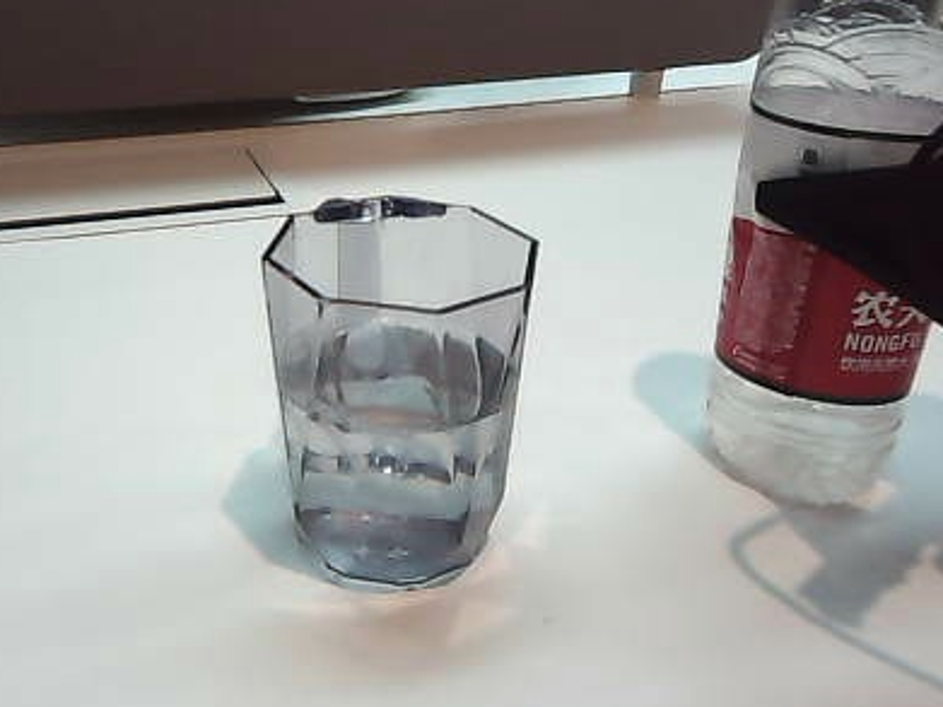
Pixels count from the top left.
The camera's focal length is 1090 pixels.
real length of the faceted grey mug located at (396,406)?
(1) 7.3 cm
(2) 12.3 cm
(2) 12.3 cm
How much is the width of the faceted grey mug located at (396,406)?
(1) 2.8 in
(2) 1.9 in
(1) 2.8 in
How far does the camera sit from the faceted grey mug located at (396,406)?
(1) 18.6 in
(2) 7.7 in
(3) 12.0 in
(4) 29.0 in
(3) 12.0 in
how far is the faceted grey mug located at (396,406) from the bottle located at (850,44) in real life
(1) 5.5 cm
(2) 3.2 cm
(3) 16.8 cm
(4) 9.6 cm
(3) 16.8 cm
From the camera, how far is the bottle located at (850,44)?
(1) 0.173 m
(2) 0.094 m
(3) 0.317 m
(3) 0.317 m
